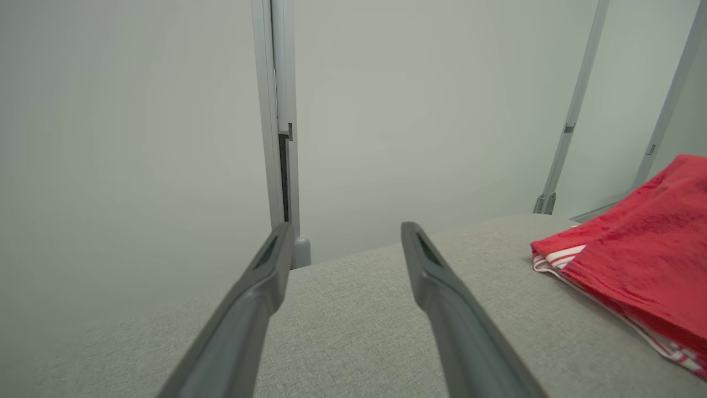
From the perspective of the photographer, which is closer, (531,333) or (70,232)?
(531,333)

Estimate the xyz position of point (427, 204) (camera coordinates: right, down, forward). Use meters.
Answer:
(0.218, -0.017, 0.806)

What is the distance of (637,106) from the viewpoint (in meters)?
1.135

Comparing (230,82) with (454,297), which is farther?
(230,82)

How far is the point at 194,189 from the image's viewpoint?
0.514 m

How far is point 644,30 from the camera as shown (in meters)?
0.958

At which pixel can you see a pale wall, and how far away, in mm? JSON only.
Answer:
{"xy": [137, 111], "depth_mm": 432}

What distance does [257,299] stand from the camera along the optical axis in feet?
0.232

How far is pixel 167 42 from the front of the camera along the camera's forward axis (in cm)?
41.9

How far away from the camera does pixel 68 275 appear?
46.2cm

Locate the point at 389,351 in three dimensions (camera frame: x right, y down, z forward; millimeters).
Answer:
(28, 114, 216)

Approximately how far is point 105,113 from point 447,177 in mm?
779

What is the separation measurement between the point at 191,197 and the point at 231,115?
0.175 metres

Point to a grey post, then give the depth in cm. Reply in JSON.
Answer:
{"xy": [274, 99], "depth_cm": 52.7}

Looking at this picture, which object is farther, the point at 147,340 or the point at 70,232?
the point at 70,232

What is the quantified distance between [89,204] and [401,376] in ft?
1.854

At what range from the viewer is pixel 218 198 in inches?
21.27

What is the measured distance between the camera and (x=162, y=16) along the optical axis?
403 millimetres

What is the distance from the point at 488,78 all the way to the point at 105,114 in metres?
0.859
